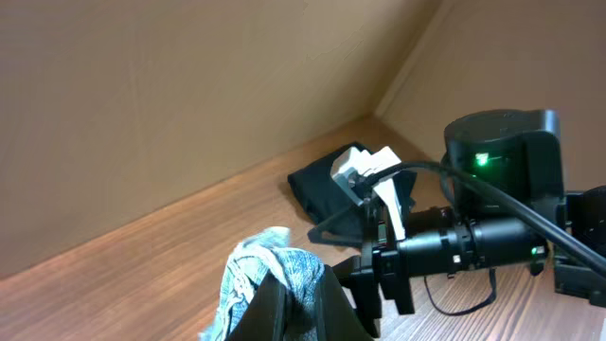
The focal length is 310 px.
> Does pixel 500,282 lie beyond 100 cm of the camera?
no
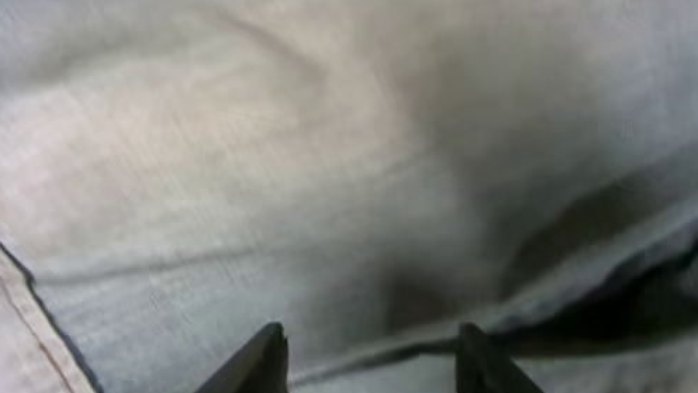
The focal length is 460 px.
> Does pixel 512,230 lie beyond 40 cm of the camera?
no
